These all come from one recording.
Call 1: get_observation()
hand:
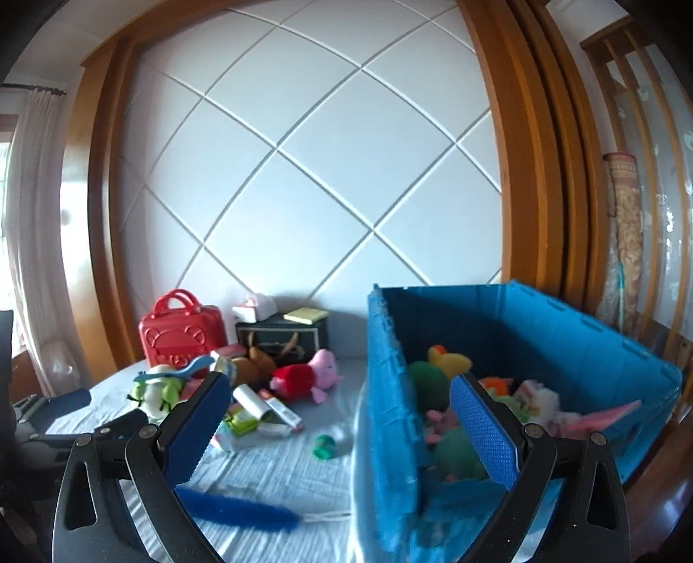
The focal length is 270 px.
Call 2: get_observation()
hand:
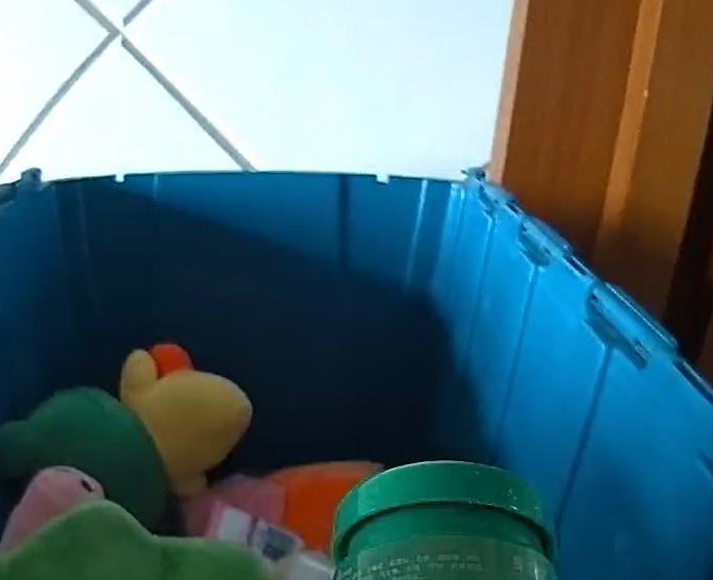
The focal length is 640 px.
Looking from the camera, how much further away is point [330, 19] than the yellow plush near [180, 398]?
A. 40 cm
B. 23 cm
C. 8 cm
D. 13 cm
B. 23 cm
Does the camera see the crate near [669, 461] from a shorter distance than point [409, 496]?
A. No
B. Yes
A. No
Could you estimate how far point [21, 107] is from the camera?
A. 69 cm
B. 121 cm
A. 69 cm
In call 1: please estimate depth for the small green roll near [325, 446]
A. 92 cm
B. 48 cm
B. 48 cm
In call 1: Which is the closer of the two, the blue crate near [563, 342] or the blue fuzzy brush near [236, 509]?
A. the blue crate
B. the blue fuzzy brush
B. the blue fuzzy brush
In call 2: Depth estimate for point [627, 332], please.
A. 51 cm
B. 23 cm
B. 23 cm
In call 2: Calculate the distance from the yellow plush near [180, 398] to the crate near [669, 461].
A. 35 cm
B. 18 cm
A. 35 cm
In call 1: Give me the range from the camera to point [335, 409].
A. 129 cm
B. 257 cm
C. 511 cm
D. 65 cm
D. 65 cm
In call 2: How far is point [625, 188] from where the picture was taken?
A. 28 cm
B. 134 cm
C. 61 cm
C. 61 cm
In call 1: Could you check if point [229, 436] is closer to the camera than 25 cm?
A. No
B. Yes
A. No
